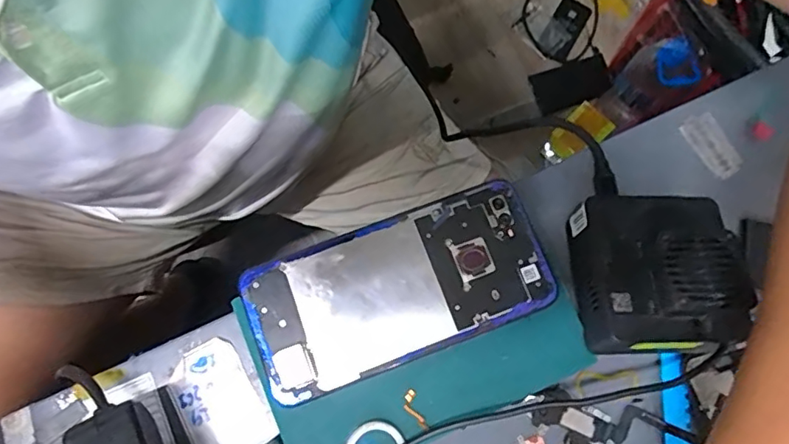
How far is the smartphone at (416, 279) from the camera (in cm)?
28.2
